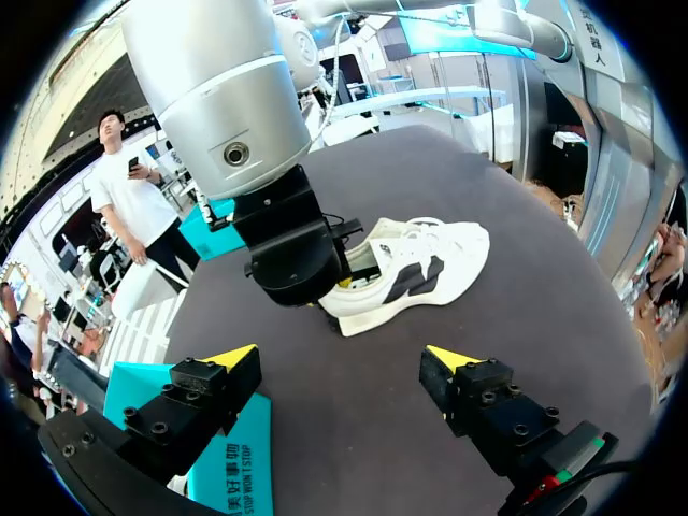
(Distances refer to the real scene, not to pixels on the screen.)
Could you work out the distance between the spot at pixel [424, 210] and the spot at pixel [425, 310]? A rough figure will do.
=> 25 centimetres
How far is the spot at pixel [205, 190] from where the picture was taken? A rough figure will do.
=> 13 centimetres
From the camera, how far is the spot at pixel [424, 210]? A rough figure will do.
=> 47 centimetres
